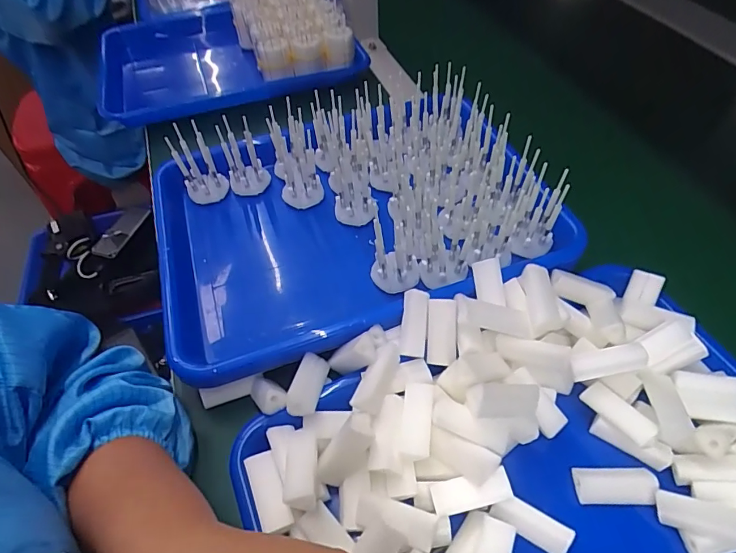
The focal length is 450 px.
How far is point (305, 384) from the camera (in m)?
0.299
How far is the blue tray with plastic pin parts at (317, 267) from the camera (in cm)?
39.6
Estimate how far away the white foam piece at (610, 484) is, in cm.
27.8
